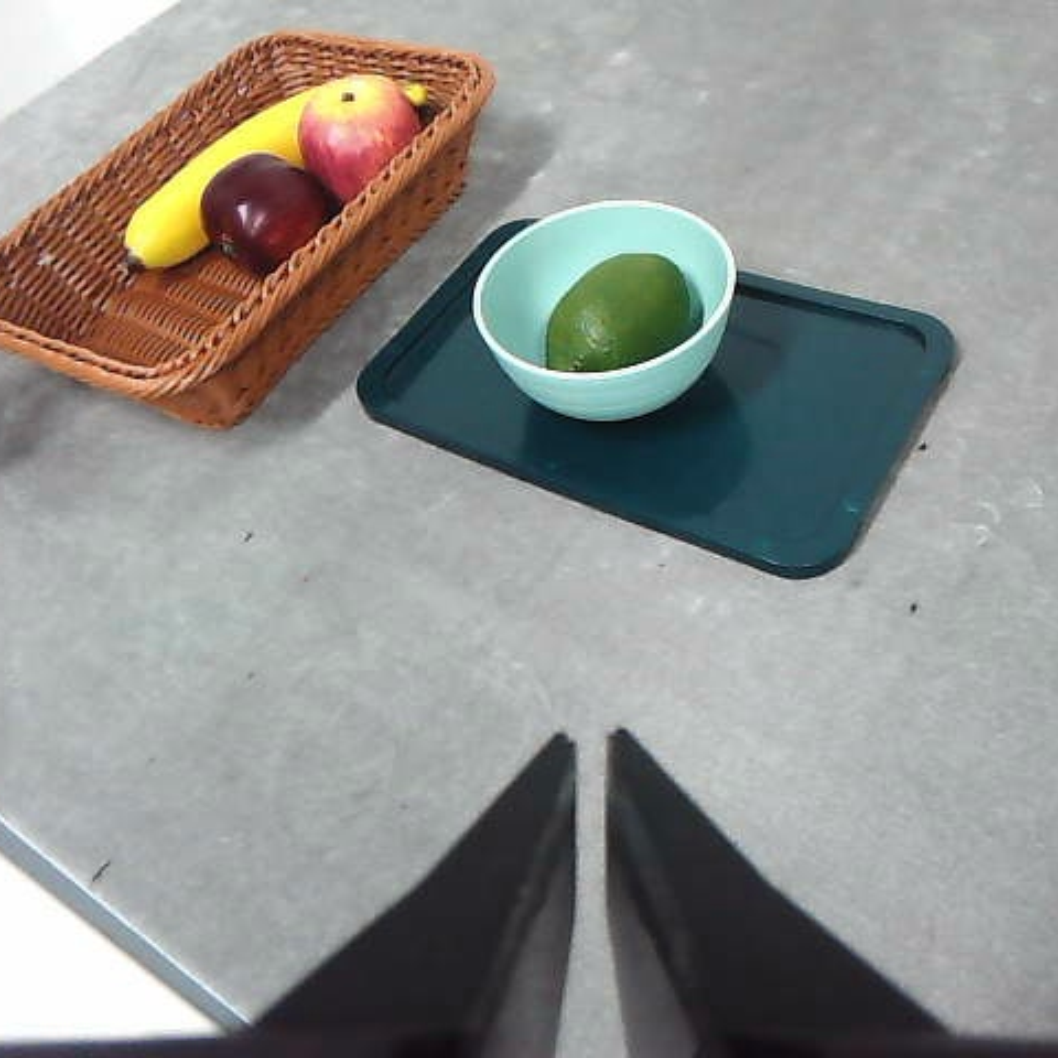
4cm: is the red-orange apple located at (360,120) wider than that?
yes
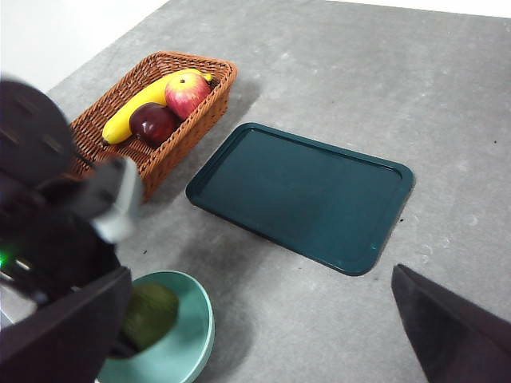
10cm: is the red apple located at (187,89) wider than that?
no
